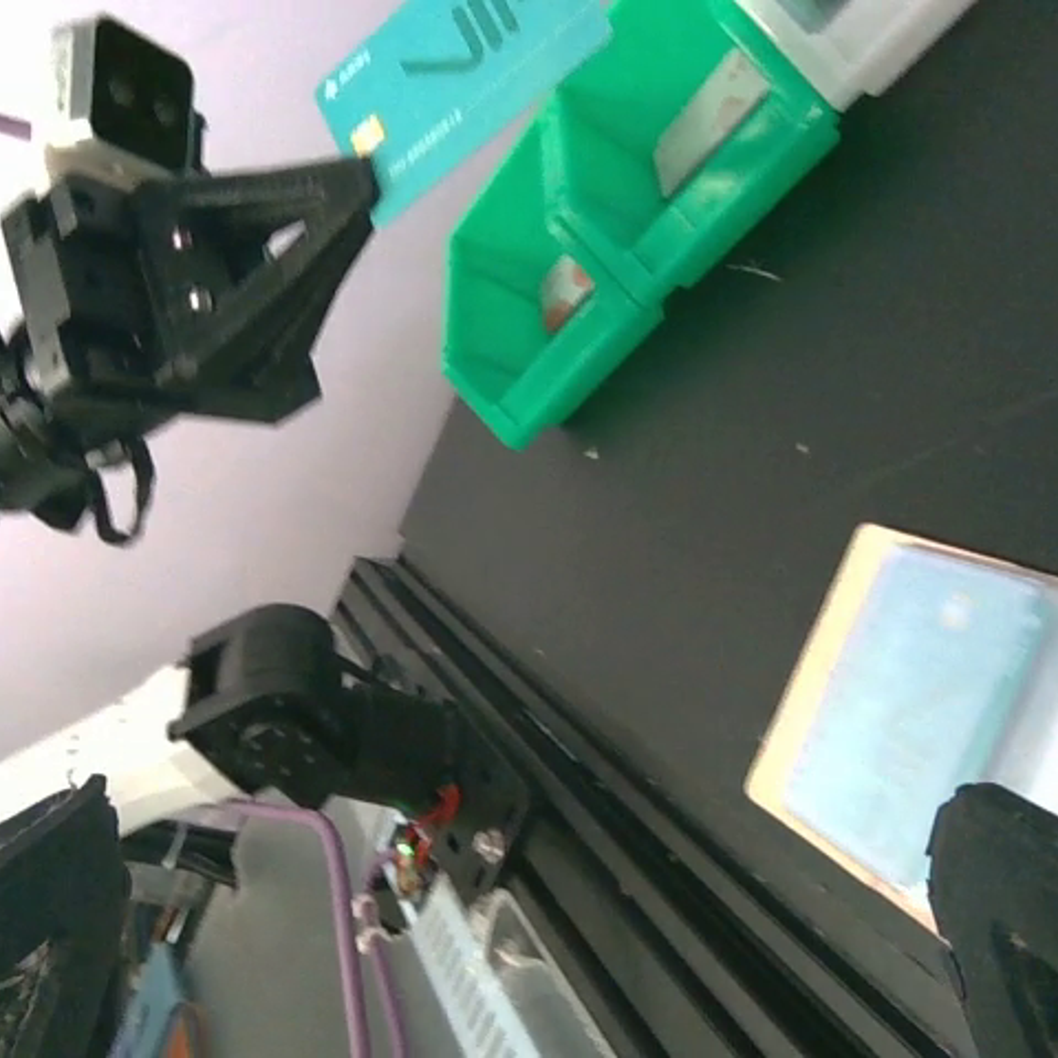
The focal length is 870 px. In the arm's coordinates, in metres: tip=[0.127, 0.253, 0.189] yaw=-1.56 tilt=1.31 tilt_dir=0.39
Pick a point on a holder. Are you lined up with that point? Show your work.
Holder: pixel (999, 728)
Going straight down, the gripper lands: right of the image
Offset right in the image: about -0.025 m
Offset up in the image: about 0.069 m
Image right, in the arm's axes = (cos(yaw), sin(yaw)) = (cos(-1.56), sin(-1.56)) = (0.011, -1.000)
Image up, in the arm's axes = (-sin(yaw), cos(yaw)) = (1.000, 0.011)
Move = offset right * image right + offset up * image up = -0.025 * (0.011, -1.000) + 0.069 * (1.000, 0.011) = (0.069, 0.026) m
Target = tip + move = (0.127, 0.253) + (0.069, 0.026) = (0.196, 0.279) m
Distance to move = sqrt(0.069^2 + 0.026^2) = 0.074 m
Lined up (within 0.02 m)? 0.074 >= 0.02, so no
